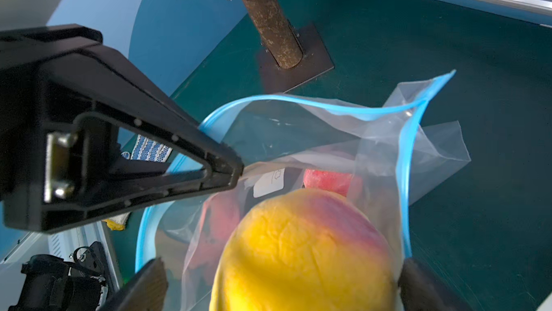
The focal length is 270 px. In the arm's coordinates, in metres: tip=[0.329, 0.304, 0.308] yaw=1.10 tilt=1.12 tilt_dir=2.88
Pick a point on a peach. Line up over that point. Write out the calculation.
Peach: pixel (305, 272)
Where the gripper would land: (279, 278)
Offset right in the image ~ 0.011 m
Offset up in the image ~ 0.000 m
Image right, in the arm's axes = (cos(yaw), sin(yaw)) = (cos(1.10), sin(1.10)) = (0.454, 0.891)
Image up, in the arm's axes = (-sin(yaw), cos(yaw)) = (-0.891, 0.454)
Move = offset right * image right + offset up * image up = 0.011 * (0.454, 0.891) + 0.000 * (-0.891, 0.454) = (0.005, 0.010) m
New position = tip + move = (0.329, 0.304) + (0.005, 0.010) = (0.334, 0.314) m
Distance to move = sqrt(0.005**2 + 0.010**2) = 0.011 m
Already lined up (within 0.02 m)? 0.011 < 0.02, so yes
